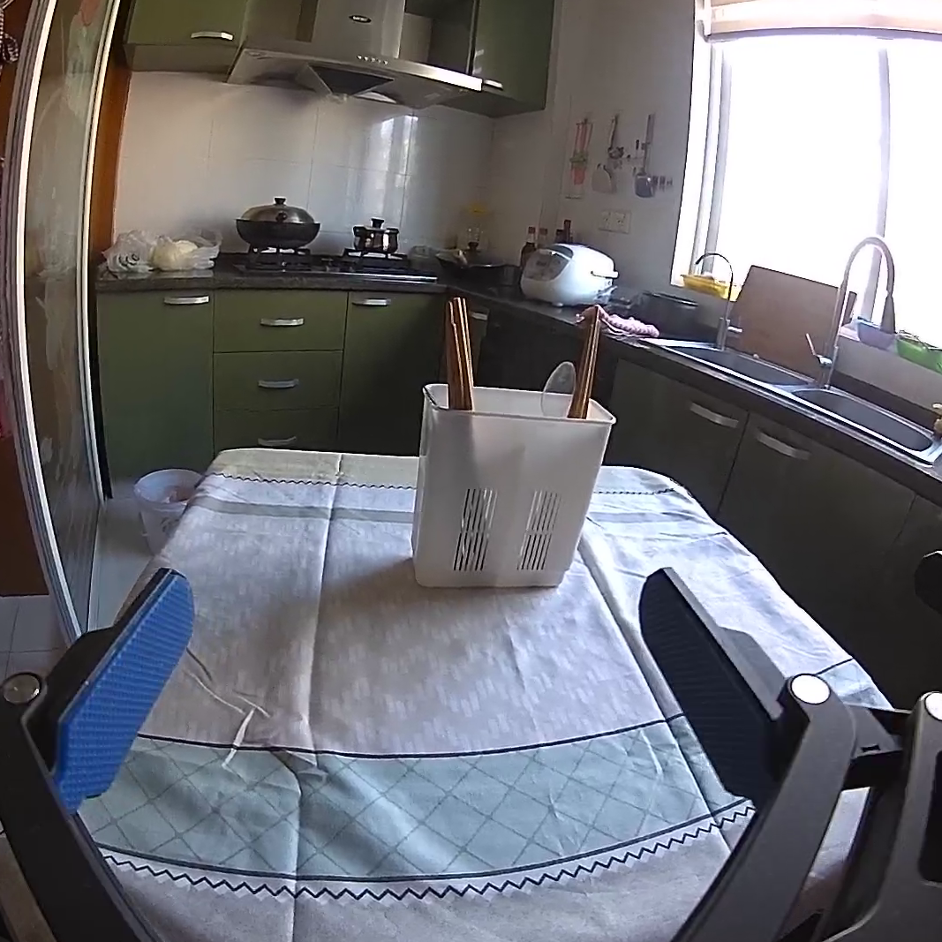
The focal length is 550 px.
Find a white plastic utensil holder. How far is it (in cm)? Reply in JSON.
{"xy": [508, 491], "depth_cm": 40.7}
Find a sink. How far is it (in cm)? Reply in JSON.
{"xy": [862, 411], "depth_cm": 99.9}
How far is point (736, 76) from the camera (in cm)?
140.6
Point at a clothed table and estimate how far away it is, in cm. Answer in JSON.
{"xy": [420, 685], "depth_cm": 33.3}
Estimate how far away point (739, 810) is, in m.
0.22
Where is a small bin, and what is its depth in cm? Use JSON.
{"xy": [164, 500], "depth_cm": 156.9}
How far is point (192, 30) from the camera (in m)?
1.40
